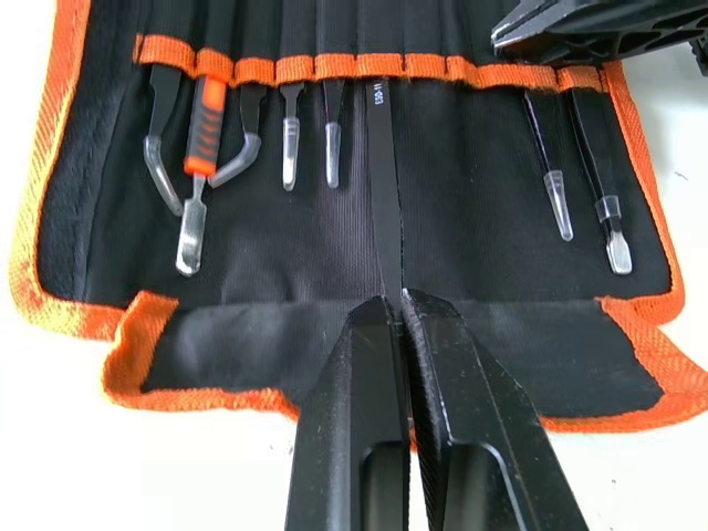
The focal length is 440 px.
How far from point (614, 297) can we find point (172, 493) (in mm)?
147

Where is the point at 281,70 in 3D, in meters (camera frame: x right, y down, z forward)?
(-0.026, -0.069, 0.155)

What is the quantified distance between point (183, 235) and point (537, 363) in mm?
110

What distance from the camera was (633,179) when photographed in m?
0.155

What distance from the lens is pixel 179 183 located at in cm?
14.0

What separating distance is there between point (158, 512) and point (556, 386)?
0.372 feet

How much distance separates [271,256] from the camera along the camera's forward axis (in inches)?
5.32

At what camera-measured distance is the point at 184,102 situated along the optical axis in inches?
5.76

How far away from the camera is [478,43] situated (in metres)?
0.165

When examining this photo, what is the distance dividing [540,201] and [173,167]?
124mm

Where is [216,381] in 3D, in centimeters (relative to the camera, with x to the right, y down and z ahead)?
(-3.5, 3.0, 11.1)

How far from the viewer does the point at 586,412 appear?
4.33 inches

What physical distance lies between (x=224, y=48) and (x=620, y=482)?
0.193m

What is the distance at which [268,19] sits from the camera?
0.164 metres

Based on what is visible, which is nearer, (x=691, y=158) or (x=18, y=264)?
(x=18, y=264)

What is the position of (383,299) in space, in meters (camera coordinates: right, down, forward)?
(0.007, 0.008, 0.100)

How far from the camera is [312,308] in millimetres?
124

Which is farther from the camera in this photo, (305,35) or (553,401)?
(305,35)

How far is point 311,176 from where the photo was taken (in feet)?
0.478

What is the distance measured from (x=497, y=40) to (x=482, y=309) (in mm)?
100
